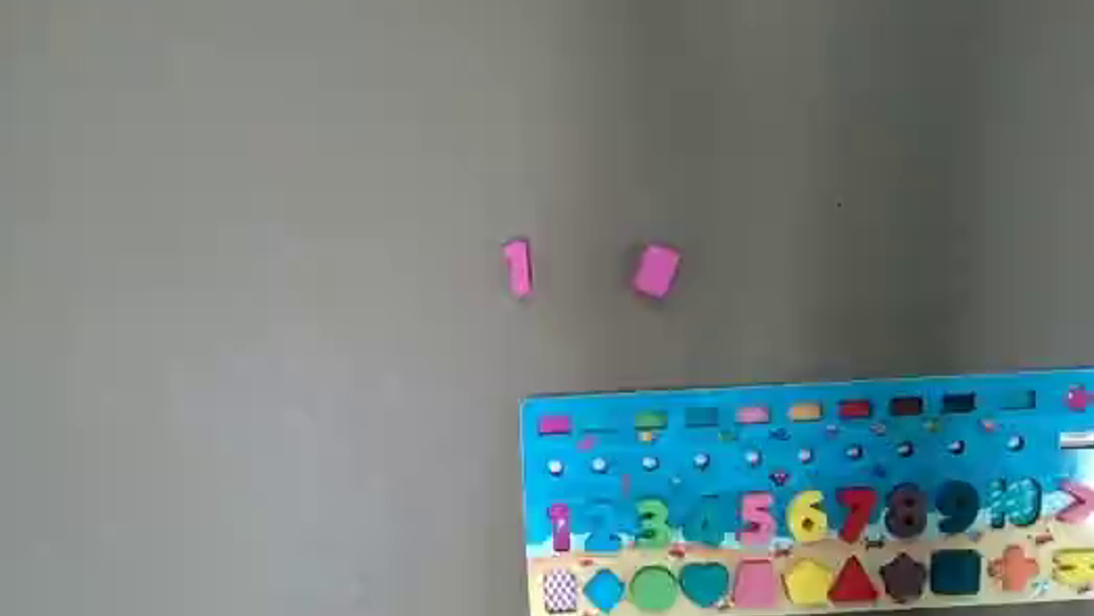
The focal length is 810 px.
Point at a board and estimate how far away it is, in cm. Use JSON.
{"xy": [913, 493], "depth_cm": 61.1}
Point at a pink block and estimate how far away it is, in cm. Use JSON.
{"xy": [656, 270], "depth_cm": 58.3}
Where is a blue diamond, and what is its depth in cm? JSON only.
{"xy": [606, 587], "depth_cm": 62.4}
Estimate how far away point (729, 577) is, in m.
0.62
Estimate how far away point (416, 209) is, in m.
0.59
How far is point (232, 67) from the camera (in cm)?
58.3
